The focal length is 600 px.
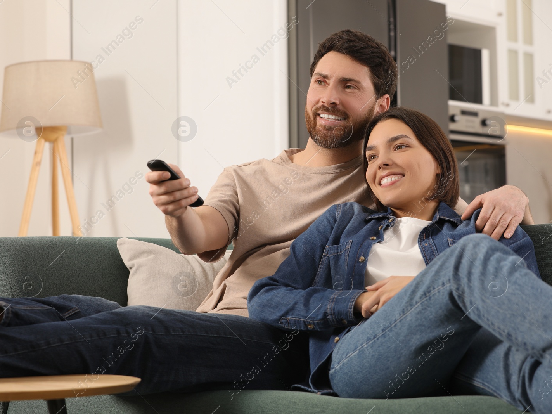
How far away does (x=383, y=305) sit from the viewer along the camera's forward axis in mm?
1019

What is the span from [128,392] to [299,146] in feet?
5.58

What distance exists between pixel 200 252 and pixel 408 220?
0.49 meters

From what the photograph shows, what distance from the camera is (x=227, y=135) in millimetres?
2867

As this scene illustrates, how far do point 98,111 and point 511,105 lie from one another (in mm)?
2463

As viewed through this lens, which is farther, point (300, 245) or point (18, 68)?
point (18, 68)

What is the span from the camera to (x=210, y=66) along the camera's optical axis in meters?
2.90

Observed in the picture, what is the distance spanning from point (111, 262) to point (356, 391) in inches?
34.8

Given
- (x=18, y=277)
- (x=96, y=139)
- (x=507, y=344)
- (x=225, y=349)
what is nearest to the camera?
(x=507, y=344)

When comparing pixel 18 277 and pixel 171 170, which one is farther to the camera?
pixel 18 277

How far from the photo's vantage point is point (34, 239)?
1.51 metres

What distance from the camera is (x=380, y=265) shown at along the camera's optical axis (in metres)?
1.27

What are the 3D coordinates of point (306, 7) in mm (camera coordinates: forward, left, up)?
(2709, -138, 896)

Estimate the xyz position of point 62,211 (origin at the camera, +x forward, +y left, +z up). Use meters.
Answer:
(3.05, 1.09, -0.02)

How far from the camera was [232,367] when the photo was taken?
3.80ft

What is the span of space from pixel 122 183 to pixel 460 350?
229cm

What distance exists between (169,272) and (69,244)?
27 centimetres

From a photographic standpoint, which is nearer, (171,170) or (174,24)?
(171,170)

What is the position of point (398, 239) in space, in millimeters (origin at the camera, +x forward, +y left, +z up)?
(1319, -268, -72)

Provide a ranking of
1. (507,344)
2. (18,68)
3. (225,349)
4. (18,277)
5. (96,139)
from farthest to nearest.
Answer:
(96,139) > (18,68) > (18,277) > (225,349) > (507,344)

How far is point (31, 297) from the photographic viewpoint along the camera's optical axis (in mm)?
1071

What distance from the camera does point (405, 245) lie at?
51.1 inches

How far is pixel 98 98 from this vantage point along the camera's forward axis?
114 inches
